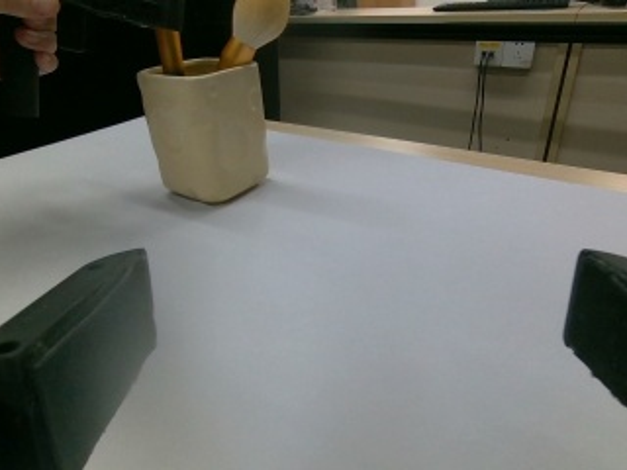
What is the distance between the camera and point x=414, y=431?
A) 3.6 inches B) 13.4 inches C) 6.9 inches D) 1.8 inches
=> C
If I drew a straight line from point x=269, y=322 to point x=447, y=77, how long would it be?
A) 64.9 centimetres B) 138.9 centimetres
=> B
